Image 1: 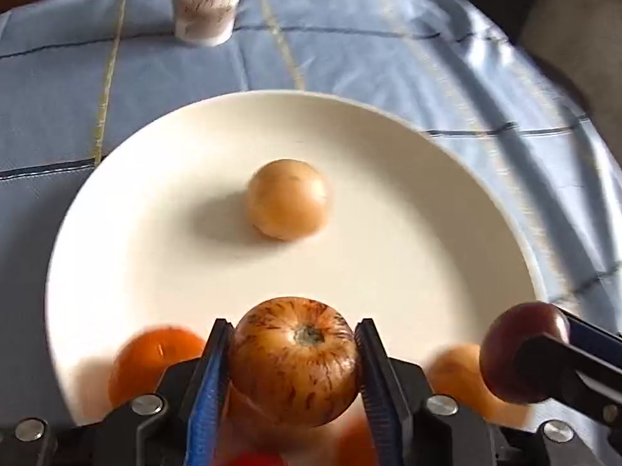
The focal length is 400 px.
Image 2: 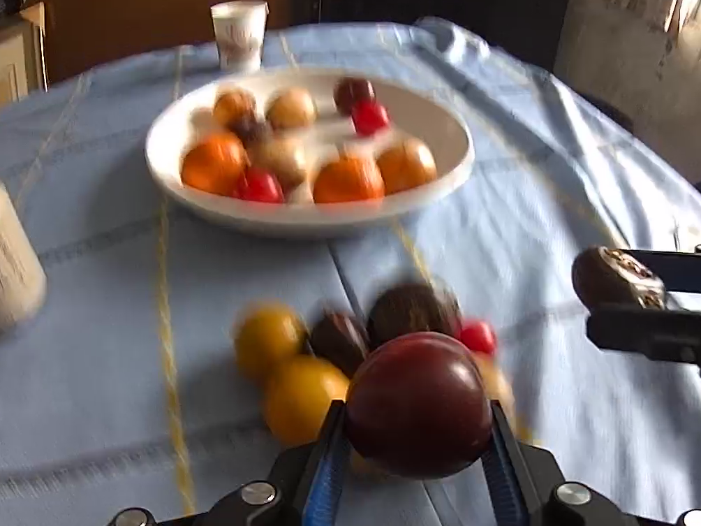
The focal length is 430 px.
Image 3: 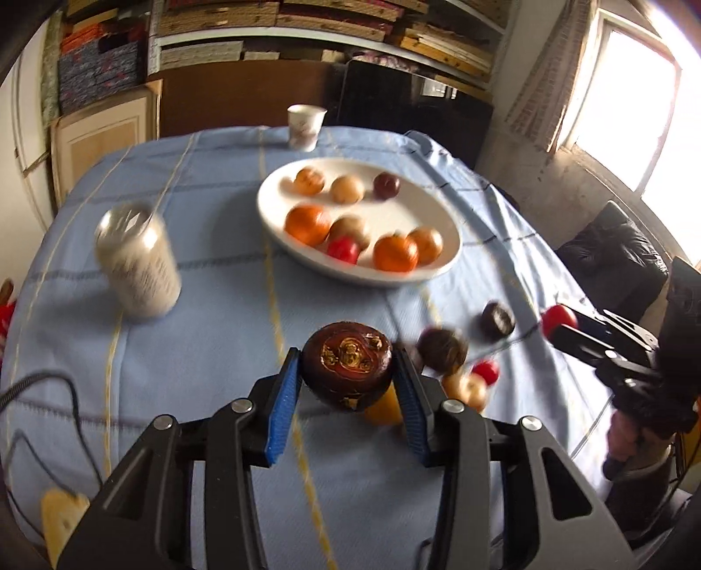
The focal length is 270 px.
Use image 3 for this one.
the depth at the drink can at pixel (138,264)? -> 15.2 cm, roughly.
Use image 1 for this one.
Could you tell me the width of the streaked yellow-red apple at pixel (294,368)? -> Approximately 3.4 cm.
